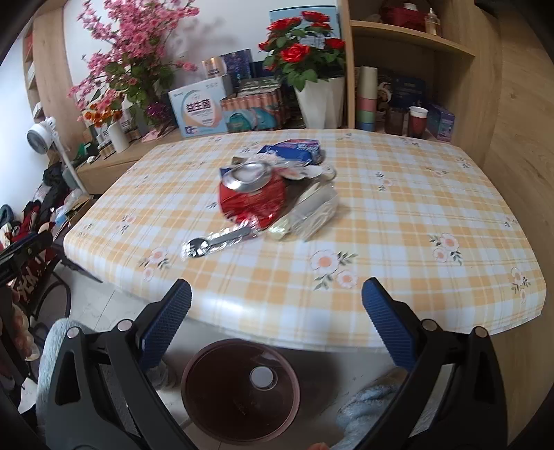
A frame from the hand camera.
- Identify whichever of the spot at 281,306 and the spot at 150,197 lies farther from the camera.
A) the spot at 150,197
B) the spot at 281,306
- A) the spot at 150,197
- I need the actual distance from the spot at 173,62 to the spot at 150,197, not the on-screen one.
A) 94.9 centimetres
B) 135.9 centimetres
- A) 94.9 centimetres
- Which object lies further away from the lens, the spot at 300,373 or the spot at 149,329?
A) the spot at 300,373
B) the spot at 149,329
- A) the spot at 300,373
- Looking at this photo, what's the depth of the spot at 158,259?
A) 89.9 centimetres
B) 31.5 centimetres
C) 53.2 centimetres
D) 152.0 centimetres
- B) 31.5 centimetres
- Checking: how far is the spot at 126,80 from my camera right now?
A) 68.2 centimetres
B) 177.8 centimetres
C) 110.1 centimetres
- A) 68.2 centimetres
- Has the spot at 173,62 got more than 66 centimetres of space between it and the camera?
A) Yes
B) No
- A) Yes
